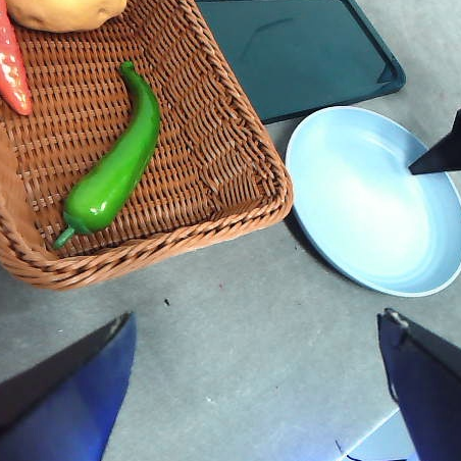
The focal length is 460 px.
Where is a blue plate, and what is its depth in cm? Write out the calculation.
Position in the image: (389, 226)
Endpoints: (308, 117), (442, 287)
Size in pixels = √((442 − 308)² + (287 − 117)²) = 216 px
Actual size ≈ 19.5 cm
Depth = focal length × actual size / size in pixels = 460 × 19.5 / 216 = 41.5 cm
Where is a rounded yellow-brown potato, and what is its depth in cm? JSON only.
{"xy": [58, 9], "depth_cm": 33.5}
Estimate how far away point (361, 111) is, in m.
0.46
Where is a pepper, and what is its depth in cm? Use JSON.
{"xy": [94, 201], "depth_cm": 28.7}
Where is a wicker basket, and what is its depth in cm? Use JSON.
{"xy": [214, 186], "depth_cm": 36.5}
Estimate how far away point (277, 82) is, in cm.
46.5
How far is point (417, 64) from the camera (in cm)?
59.3
